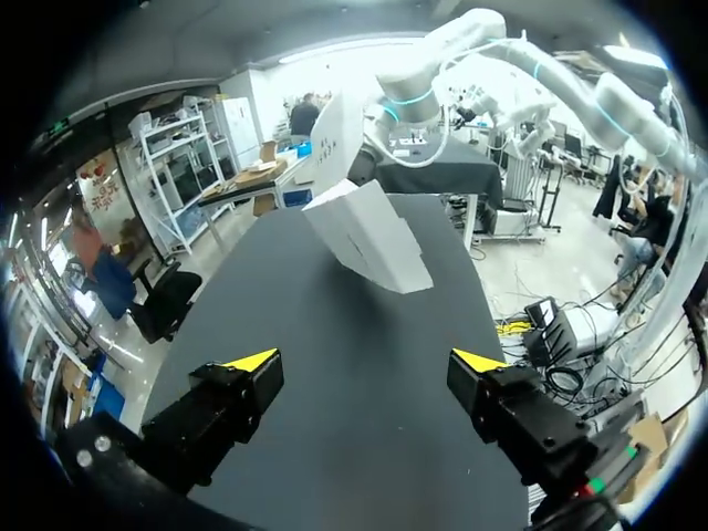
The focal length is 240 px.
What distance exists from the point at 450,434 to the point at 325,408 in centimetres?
18.0

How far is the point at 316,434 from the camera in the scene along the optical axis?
266 mm

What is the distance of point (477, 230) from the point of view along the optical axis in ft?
5.472

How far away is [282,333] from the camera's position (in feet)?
1.349

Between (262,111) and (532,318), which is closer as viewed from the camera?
(532,318)

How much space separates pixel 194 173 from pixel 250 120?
1615mm

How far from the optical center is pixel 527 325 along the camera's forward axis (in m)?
1.050

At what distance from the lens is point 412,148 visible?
1387 millimetres

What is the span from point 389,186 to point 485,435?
4.157 feet

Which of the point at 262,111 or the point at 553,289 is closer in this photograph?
the point at 553,289

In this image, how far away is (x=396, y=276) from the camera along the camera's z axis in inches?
9.78

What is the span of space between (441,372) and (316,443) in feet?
0.690

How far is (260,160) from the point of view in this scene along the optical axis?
1.559 meters

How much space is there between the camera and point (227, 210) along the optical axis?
3.173 metres

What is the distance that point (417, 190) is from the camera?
1207 mm

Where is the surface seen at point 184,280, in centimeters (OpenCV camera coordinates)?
(-114.7, 4.1, 115.8)

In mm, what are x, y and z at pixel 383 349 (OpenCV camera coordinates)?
(31, 122, 363)

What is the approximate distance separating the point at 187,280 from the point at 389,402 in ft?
4.801

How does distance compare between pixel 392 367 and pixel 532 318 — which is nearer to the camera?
pixel 392 367

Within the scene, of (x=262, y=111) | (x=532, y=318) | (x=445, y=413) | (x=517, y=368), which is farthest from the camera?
(x=262, y=111)

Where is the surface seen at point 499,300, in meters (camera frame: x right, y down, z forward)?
(0.847, 0.165, 1.281)

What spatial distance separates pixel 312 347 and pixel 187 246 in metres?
2.823

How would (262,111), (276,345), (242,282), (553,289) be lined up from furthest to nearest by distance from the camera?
(262,111) → (553,289) → (242,282) → (276,345)
